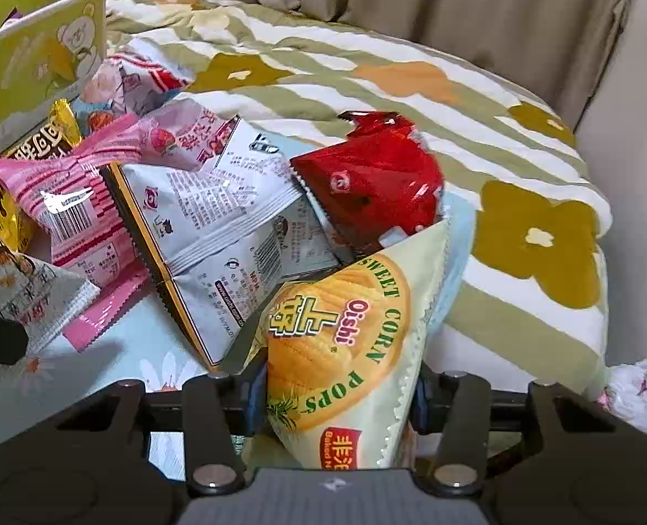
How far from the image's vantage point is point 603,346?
49.7cm

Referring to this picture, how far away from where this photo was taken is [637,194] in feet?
2.439

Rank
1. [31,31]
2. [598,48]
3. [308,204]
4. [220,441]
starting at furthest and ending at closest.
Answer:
[598,48] > [31,31] > [308,204] > [220,441]

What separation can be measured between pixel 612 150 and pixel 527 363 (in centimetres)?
81.0

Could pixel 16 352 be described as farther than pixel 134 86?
No

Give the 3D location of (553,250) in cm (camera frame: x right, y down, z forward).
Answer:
(35.9, -1.9, 56.8)

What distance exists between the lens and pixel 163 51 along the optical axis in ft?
2.807

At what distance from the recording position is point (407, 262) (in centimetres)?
12.1

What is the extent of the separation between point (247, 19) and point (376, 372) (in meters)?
1.183

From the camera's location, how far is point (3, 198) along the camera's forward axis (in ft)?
0.693

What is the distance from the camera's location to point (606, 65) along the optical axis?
0.964 meters

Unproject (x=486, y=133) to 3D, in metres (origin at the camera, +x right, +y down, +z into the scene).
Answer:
(0.347, -0.276, 0.797)

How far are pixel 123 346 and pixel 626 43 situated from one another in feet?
4.553

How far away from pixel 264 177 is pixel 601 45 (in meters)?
1.326

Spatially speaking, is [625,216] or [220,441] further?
[625,216]

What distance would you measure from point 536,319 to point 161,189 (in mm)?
489

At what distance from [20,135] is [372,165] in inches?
13.61

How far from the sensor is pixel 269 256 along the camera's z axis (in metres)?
0.203

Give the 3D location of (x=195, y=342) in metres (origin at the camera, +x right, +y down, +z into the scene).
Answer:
(-0.063, 0.040, 0.192)

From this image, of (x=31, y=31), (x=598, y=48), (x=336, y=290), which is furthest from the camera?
(x=598, y=48)

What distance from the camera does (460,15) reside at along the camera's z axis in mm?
1112

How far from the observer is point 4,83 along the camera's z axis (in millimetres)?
254

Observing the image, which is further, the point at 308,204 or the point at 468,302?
the point at 468,302
